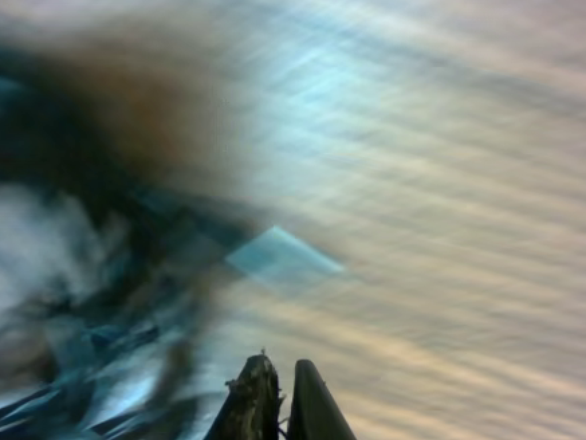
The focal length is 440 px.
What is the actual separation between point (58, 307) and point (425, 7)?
0.492 feet

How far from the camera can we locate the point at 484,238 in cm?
15.9

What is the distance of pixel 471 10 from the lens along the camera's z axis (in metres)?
0.139

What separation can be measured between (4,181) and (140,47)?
56 mm

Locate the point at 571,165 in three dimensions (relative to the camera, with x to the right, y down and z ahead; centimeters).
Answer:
(10.2, -2.0, 15.9)

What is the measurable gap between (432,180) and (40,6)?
0.423ft

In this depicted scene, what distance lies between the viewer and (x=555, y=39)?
146 mm

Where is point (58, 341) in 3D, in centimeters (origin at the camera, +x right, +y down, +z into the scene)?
(-7.6, 3.9, 14.0)

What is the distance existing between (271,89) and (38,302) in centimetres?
9.9

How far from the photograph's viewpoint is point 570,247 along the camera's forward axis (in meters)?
0.167

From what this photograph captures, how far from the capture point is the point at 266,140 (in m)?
0.137

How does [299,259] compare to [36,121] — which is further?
[299,259]

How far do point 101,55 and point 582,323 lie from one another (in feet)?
0.665

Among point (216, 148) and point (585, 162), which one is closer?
point (216, 148)

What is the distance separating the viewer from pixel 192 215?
13.8cm

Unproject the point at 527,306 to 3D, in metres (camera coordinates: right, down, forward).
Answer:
(0.092, 0.034, 0.170)

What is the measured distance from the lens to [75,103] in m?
0.125

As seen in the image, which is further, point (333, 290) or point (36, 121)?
point (333, 290)

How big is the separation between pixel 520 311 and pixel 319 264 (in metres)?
0.085

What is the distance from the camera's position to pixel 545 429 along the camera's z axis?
188 mm

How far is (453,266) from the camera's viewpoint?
6.29 inches
